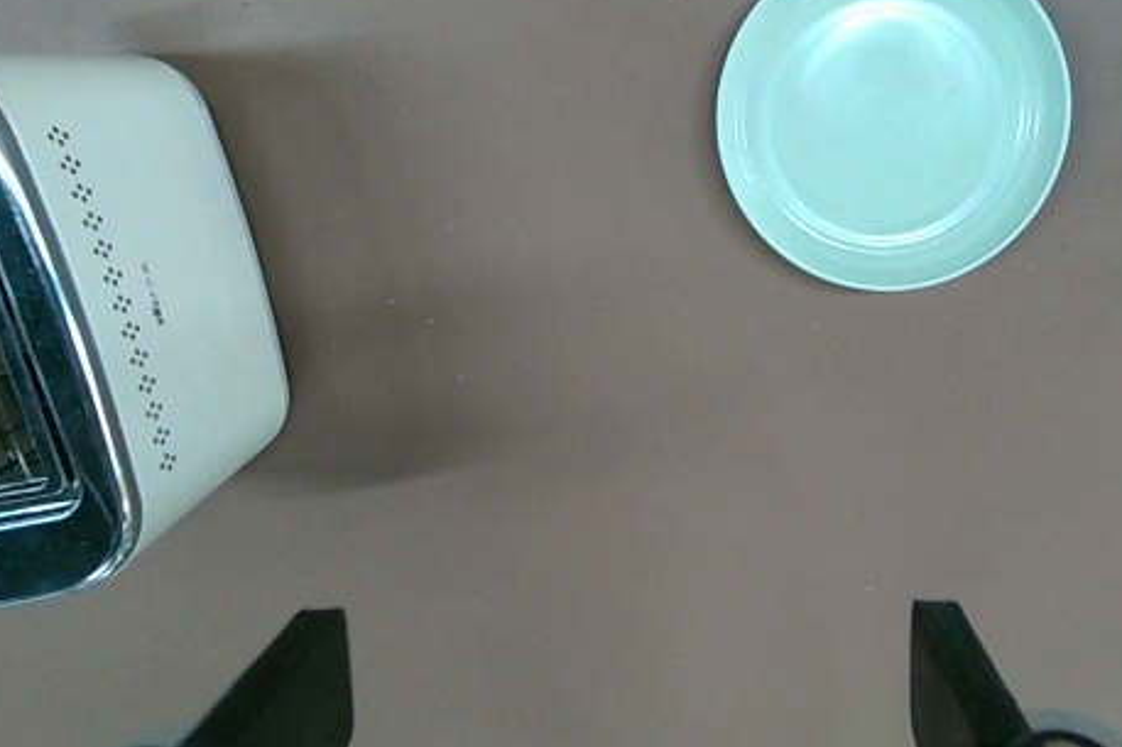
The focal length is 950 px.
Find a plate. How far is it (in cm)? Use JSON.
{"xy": [892, 104], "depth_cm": 54.6}
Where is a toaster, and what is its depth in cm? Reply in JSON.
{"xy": [96, 373], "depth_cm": 41.2}
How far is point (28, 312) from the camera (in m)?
0.40
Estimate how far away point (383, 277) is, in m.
0.58
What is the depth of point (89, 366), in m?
0.41
